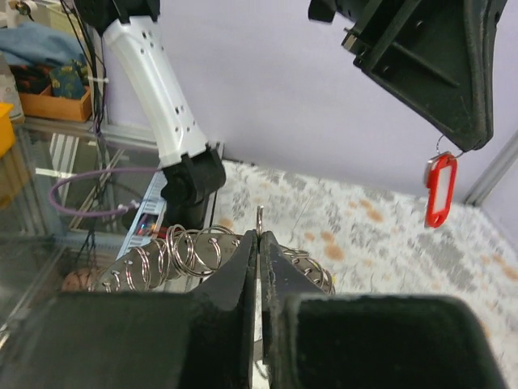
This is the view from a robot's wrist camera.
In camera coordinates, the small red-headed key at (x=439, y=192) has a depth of 191 mm.
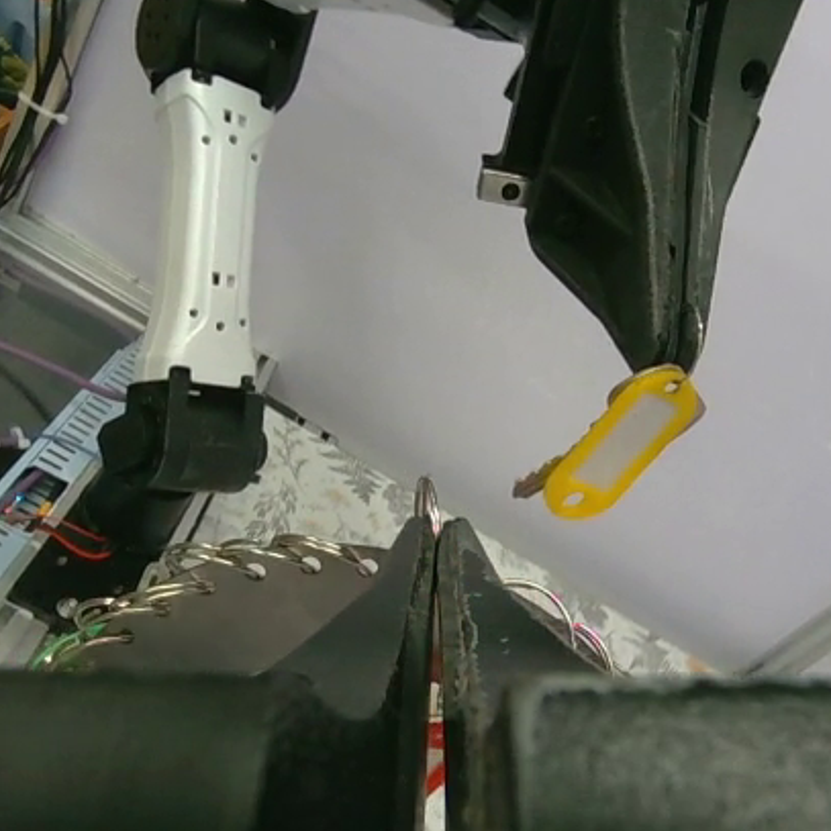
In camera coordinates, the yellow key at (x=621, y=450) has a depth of 193 mm.
